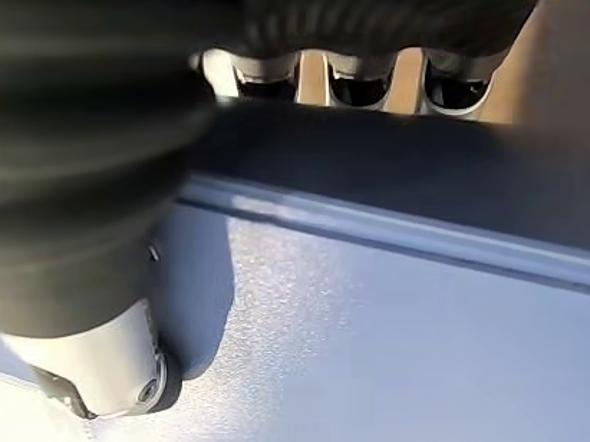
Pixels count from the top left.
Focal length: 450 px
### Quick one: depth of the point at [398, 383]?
~95 mm

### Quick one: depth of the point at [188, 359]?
~103 mm

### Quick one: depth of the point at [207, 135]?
~96 mm

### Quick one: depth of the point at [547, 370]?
~85 mm

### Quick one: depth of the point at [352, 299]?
~86 mm

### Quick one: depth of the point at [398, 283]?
~83 mm

